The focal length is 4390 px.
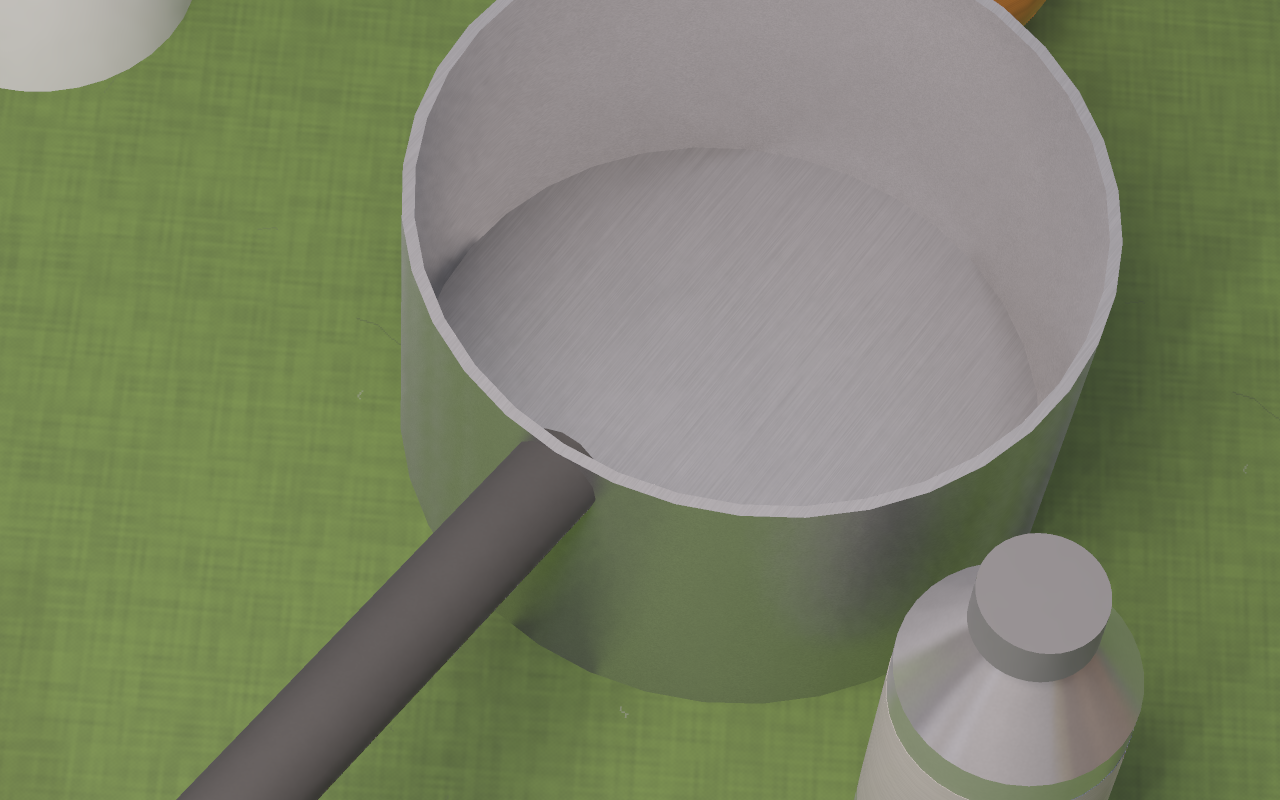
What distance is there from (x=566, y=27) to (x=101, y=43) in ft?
0.433

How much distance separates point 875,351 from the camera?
1.118 metres

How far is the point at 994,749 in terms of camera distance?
964 millimetres

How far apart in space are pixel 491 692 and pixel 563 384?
0.088 meters

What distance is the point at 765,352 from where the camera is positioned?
111.6 cm

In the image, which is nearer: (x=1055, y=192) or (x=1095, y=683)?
(x=1095, y=683)

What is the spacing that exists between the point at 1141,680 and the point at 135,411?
27.1 centimetres

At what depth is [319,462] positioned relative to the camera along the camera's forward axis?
1094mm

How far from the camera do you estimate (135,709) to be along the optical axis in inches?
41.49

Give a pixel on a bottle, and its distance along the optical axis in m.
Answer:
(1008, 683), 0.958 m

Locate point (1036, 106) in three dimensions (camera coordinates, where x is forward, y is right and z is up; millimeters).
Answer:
(1069, 97, 72)

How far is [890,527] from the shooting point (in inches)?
39.37

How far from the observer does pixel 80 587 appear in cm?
107.0

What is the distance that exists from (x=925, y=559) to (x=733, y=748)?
7.4cm

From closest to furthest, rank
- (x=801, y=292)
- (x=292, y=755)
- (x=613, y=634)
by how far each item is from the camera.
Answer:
(x=292, y=755) < (x=613, y=634) < (x=801, y=292)

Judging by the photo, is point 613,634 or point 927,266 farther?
point 927,266

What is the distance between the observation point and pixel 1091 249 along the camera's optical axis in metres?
1.053

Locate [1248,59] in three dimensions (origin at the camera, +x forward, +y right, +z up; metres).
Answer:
(1.181, 0.164, 0.092)
